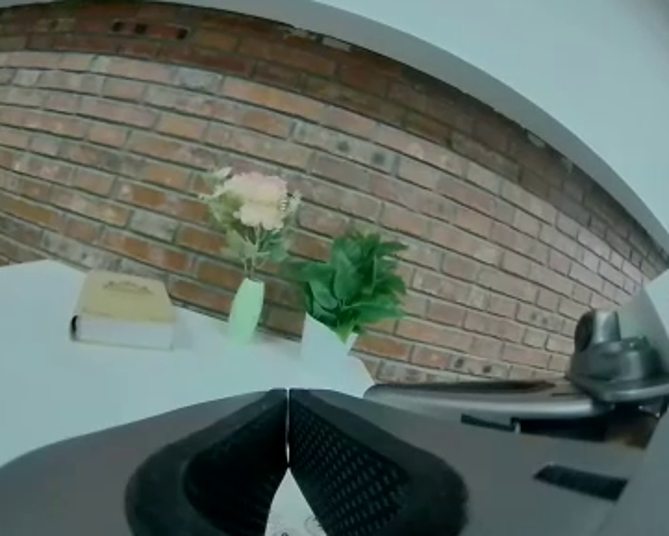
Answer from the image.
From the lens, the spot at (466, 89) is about 58.1 centimeters away.
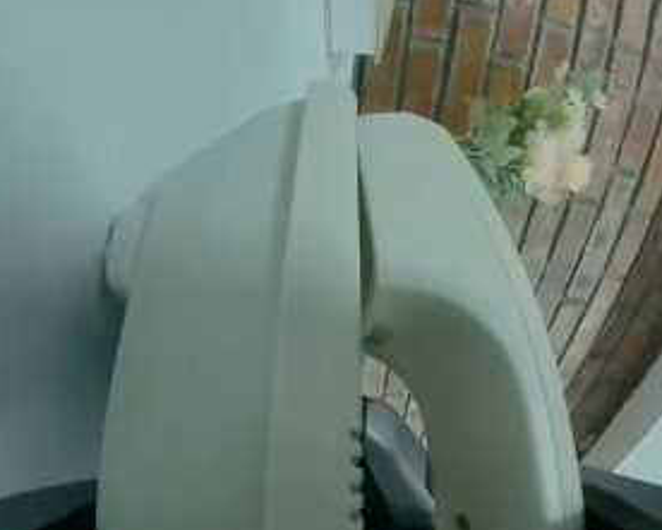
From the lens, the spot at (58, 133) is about 6.8 centimeters away.
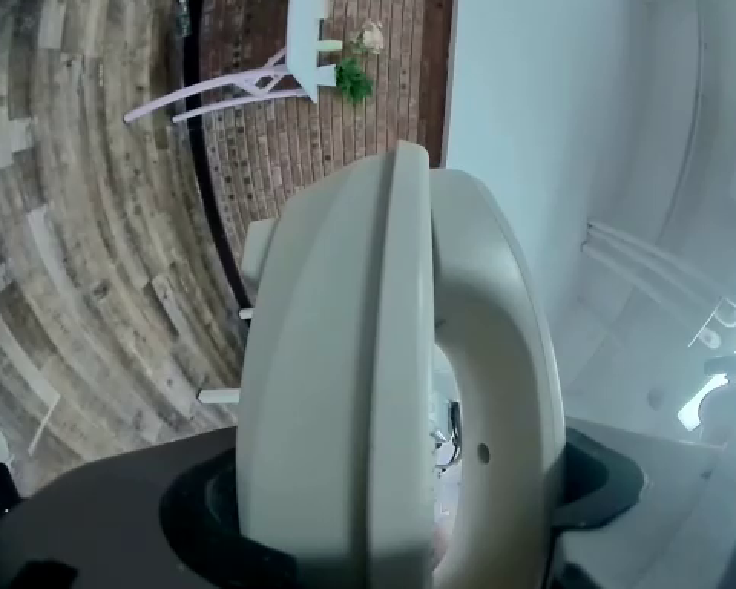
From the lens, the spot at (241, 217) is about 134.6 centimeters away.
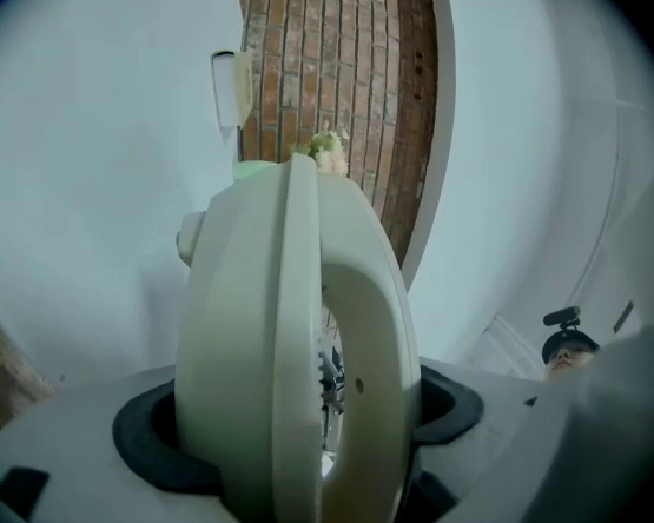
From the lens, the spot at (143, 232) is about 10.7 centimeters away.
